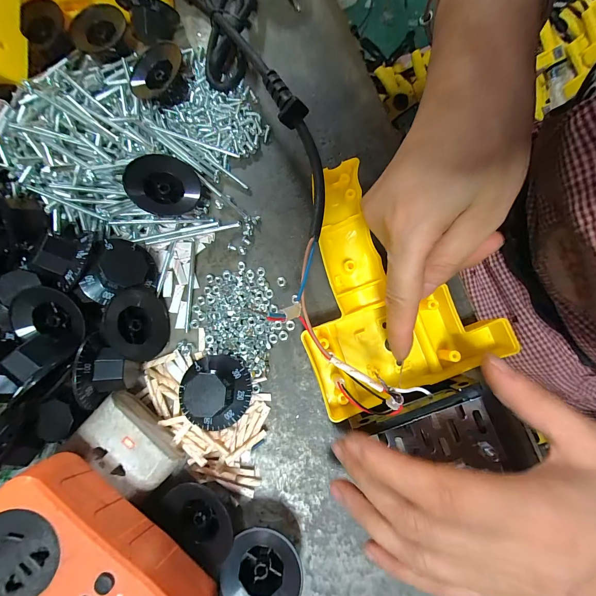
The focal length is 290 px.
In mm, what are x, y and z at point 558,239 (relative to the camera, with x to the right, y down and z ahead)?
(201, -45, 223)

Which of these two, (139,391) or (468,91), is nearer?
(468,91)

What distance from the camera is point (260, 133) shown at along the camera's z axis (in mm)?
239

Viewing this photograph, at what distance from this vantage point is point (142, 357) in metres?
0.20

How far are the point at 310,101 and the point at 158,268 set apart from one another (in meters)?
0.19

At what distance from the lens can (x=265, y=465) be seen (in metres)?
0.20

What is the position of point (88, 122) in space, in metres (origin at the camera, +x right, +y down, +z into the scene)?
(-0.164, -0.137, 0.227)

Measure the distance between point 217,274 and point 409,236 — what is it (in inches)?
5.70

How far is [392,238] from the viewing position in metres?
0.14

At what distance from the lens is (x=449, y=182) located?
129mm

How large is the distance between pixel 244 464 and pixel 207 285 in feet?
0.43

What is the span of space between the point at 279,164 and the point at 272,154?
0.01 metres

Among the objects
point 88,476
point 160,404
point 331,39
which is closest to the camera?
point 88,476

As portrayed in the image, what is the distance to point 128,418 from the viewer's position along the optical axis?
0.18 m

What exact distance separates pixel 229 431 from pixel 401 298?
0.460 feet

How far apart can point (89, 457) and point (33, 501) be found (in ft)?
0.12

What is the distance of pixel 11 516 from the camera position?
0.457 ft

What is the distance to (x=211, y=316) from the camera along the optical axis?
21.2 centimetres

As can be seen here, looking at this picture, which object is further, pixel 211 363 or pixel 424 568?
pixel 211 363

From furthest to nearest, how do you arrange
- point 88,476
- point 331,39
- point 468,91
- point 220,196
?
1. point 331,39
2. point 220,196
3. point 88,476
4. point 468,91

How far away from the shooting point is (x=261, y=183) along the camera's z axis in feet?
0.77

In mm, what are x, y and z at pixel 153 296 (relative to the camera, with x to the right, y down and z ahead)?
(-106, -1, 214)

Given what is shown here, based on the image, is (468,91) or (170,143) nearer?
(468,91)
